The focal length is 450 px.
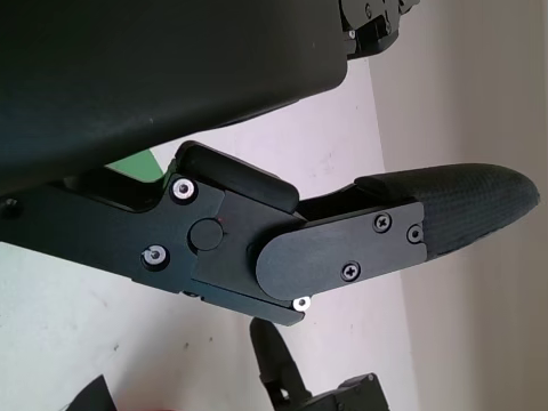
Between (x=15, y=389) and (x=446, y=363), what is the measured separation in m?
0.66

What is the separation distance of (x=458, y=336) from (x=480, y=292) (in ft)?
0.28

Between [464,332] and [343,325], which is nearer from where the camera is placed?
[343,325]

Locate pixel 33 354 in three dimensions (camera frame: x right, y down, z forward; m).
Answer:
(-0.097, 0.060, 0.191)

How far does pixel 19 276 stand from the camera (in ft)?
0.61

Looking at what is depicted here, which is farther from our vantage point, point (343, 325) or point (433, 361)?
point (433, 361)

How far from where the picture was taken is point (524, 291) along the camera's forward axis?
23.91 inches

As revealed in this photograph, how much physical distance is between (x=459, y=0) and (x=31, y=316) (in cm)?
54.2

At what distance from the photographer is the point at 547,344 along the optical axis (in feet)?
2.05

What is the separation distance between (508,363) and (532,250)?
0.641 ft

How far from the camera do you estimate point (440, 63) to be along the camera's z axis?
549mm

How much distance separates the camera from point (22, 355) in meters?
0.19

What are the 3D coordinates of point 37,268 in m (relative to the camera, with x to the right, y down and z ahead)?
(-0.097, 0.026, 0.193)

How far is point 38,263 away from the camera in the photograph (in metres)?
0.19

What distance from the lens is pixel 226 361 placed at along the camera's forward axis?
299 millimetres

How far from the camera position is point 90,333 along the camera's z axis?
21.4cm

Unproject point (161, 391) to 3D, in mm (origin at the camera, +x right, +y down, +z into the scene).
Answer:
(-60, 99, 250)

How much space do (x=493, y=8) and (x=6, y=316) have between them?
1.824 feet

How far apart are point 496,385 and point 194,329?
604mm

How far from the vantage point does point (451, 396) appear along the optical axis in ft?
2.36
